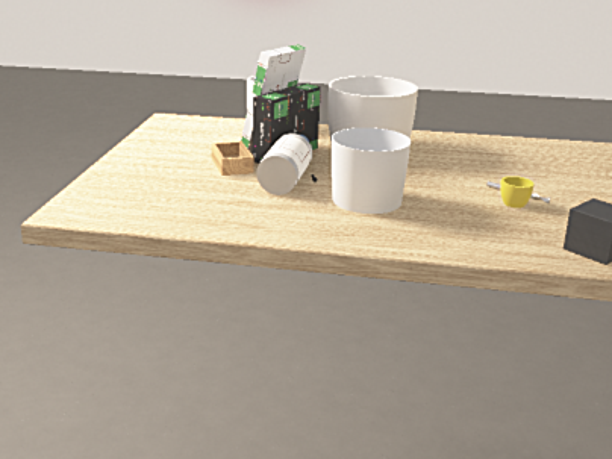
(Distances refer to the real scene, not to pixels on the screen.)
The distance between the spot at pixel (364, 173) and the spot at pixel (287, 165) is 12.5 centimeters.
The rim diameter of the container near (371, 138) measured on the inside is 11.1 centimeters.
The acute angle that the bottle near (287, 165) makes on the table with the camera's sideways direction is 78°.
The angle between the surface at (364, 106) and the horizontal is 89°.
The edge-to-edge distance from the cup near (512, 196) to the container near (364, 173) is 14.1 centimeters.
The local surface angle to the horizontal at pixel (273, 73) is 76°.
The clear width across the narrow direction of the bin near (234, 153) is 4.2 centimeters.
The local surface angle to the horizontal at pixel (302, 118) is 90°.
